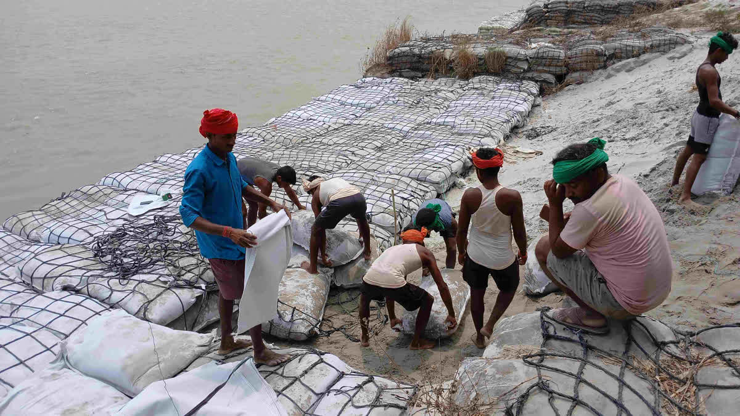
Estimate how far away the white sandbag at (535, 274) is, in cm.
345.1
